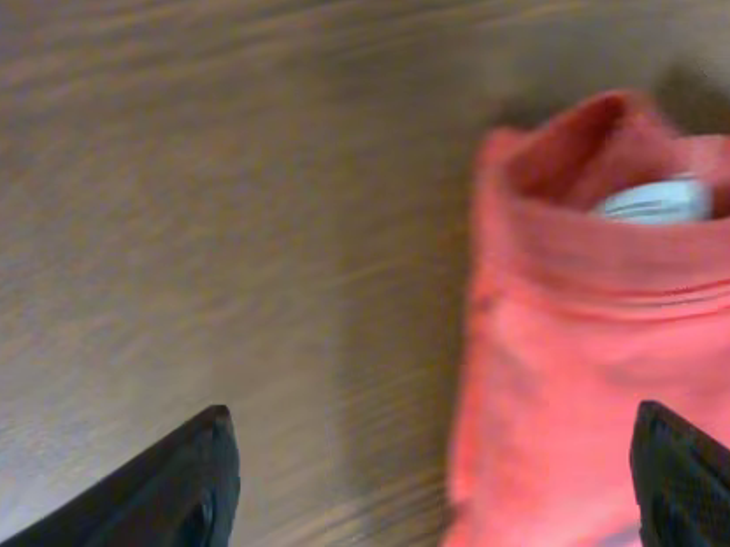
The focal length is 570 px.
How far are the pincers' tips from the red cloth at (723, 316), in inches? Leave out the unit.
5.1

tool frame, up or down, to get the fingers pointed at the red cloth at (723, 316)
down

